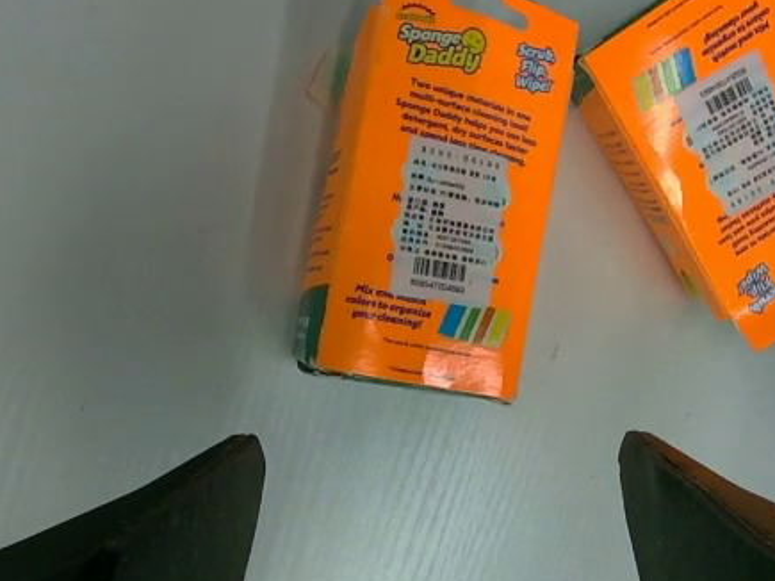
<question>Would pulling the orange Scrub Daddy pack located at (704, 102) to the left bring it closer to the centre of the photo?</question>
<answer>yes</answer>
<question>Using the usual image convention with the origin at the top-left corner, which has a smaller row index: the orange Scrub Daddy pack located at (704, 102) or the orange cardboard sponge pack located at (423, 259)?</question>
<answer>the orange Scrub Daddy pack</answer>
